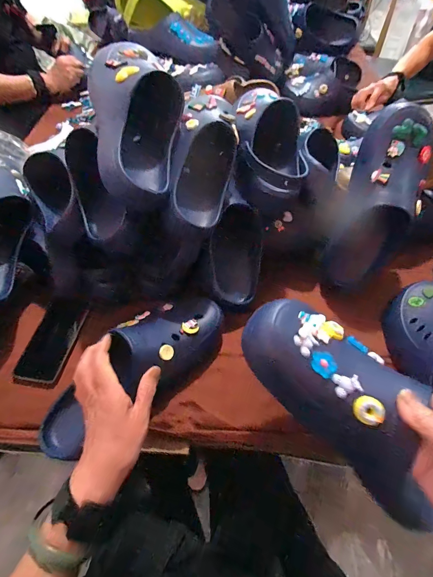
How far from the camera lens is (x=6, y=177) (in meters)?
0.548

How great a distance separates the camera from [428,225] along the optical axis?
694mm

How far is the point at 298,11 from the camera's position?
0.953 m

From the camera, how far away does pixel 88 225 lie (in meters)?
0.447

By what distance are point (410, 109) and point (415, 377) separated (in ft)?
1.315

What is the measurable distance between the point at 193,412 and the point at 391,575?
0.793 meters

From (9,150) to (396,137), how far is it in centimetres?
75.2

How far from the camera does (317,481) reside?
0.881m

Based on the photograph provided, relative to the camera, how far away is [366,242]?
1.734 ft

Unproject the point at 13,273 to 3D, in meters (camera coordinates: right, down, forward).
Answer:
(-0.347, -0.025, 0.517)

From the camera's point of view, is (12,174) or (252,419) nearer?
(252,419)

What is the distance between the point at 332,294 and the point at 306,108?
69.3 centimetres

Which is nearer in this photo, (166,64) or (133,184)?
(133,184)

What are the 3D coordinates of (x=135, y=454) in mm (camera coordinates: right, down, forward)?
(-86, 177, 322)

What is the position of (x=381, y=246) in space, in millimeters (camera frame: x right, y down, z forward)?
(285, -72, 524)

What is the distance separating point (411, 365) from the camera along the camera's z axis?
1.491ft

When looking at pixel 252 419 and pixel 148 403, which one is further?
pixel 252 419

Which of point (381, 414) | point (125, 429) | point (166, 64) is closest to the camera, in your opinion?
point (381, 414)

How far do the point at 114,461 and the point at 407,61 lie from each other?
4.072 ft

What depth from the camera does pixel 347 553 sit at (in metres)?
0.789

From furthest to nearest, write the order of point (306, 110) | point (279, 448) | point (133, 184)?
point (306, 110)
point (279, 448)
point (133, 184)

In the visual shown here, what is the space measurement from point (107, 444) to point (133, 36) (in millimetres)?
1046

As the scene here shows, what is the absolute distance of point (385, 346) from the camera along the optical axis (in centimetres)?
52.2
